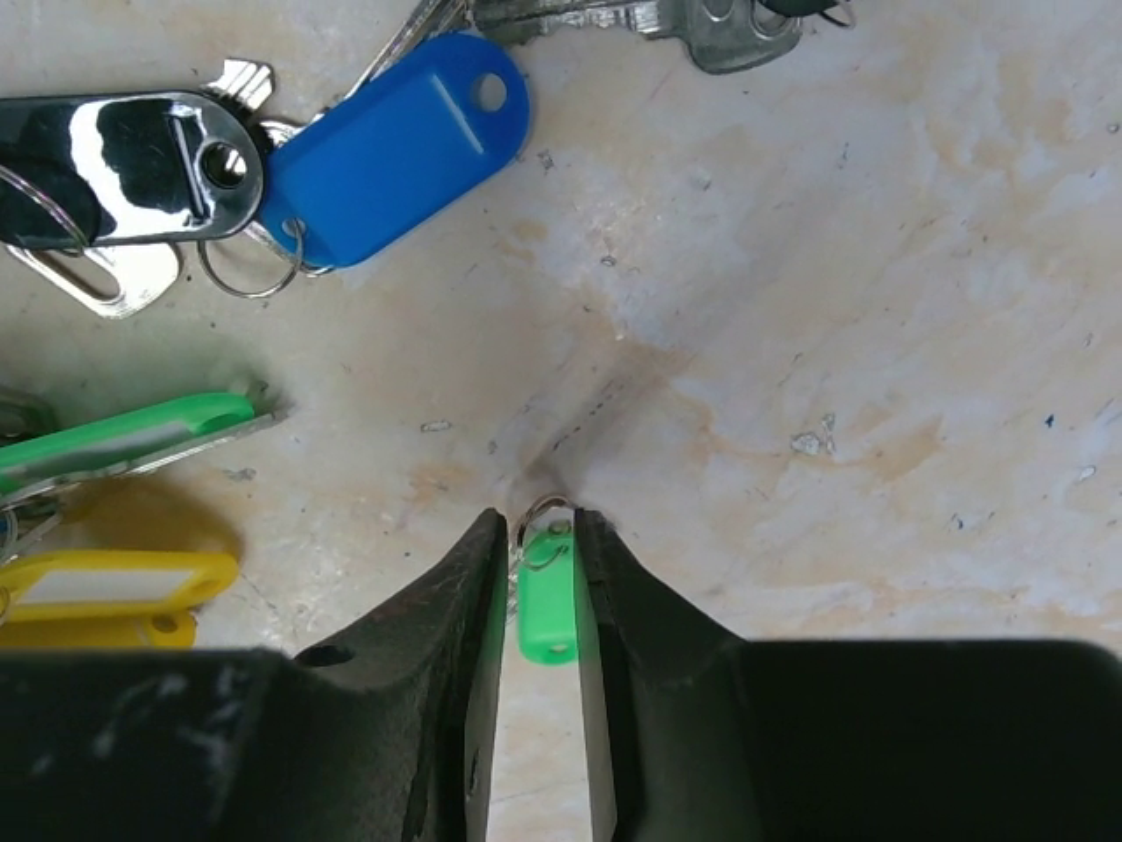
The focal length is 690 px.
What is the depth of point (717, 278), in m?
0.136
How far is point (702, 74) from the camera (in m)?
0.115
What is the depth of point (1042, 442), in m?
0.173
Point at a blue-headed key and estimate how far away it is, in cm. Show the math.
Pixel: (442, 121)
Opposite edges: (275, 239), (516, 67)
Size in pixels = sqrt((516 - 275)^2 + (239 - 67)^2) = 296 px
Physical size: about 4.9 cm
Distance from the camera = focal length * physical size / size in pixels = 690 * 4.9 / 296 = 11.4 cm
